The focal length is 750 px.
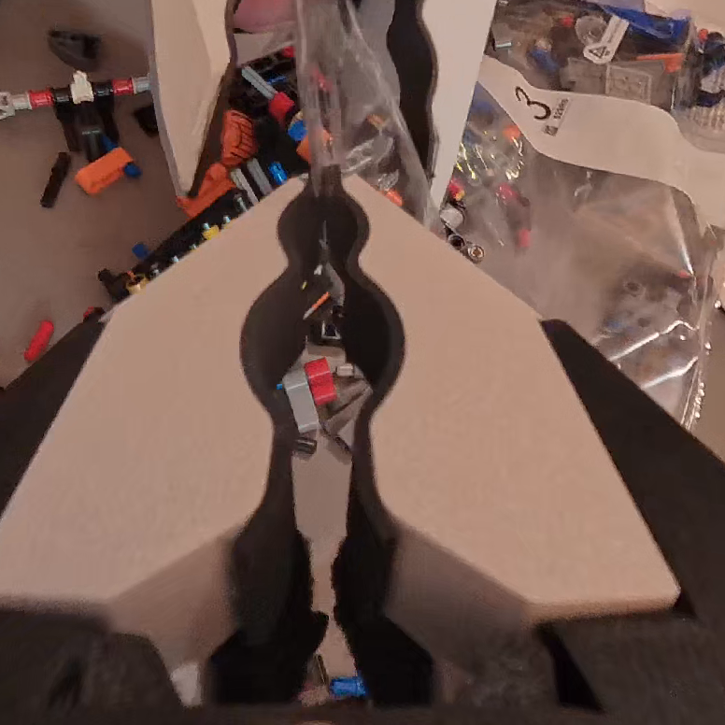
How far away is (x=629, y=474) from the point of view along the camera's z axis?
0.079 meters

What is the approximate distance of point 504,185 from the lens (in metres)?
0.310

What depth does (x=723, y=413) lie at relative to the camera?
0.321 metres

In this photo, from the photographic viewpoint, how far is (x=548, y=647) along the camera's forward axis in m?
0.066

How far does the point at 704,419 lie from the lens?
1.043 ft
